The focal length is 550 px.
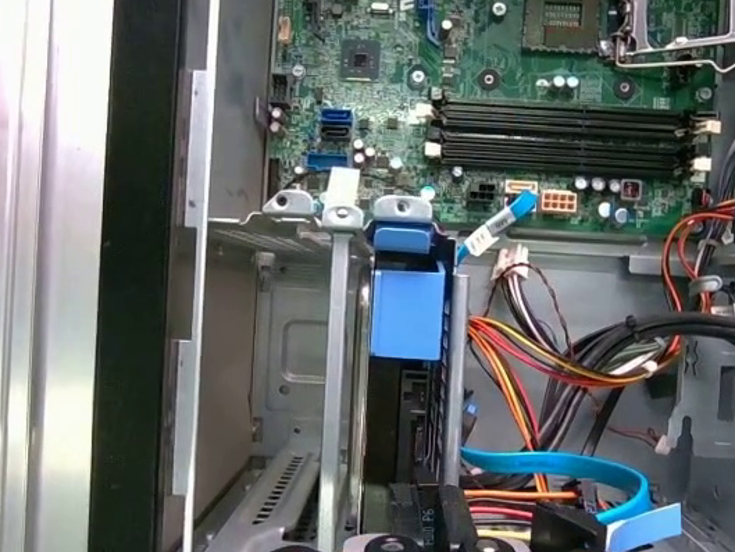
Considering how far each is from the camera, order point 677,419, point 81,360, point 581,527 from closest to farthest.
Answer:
point 581,527
point 677,419
point 81,360

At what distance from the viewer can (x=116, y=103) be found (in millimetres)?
154

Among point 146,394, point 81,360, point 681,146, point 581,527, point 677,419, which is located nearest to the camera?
point 581,527

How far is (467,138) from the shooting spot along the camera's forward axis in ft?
0.984

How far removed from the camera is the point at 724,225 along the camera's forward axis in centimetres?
28.1

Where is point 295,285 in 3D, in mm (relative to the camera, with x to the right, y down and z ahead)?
(-42, 6, 324)

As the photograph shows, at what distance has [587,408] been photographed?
0.310 meters

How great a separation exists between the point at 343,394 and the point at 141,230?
0.075m

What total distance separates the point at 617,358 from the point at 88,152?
0.328m

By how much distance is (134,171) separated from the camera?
153 mm

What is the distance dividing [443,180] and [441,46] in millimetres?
75

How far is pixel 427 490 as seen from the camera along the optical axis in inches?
6.26

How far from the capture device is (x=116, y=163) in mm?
154

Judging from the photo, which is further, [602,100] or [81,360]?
[81,360]

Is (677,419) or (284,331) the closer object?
(677,419)

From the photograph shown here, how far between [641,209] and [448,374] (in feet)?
0.634

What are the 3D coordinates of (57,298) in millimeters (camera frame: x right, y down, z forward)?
(-185, 14, 334)

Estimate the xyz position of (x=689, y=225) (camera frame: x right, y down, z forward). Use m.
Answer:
(0.168, -0.026, 0.278)

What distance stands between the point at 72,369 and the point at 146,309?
22.0 cm

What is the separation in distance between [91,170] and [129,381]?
0.744ft

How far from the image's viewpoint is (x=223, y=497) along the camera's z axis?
0.246 metres

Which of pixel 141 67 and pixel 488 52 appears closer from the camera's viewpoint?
pixel 141 67

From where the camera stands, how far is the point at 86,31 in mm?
336
